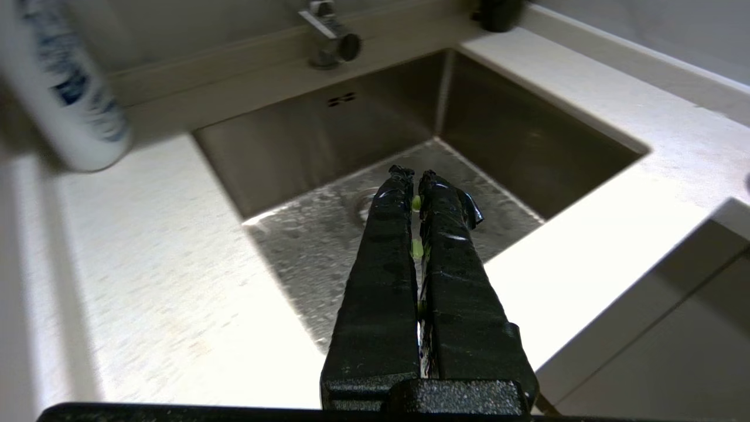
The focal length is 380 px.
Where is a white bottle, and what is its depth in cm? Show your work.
Pixel: (71, 88)
Edges: (21, 102), (93, 60)
Apparent size = sqrt((93 - 21)**2 + (102 - 60)**2) = 83 px
Real size ~ 8.5 cm
Depth = focal length * real size / apparent size = 380 * 8.5 / 83 = 38.9 cm
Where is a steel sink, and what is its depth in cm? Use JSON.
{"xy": [516, 141], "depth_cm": 68.5}
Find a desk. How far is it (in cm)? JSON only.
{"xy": [163, 282], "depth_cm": 34.9}
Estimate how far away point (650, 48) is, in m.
0.61
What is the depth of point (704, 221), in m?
0.43
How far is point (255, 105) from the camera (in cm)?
56.7
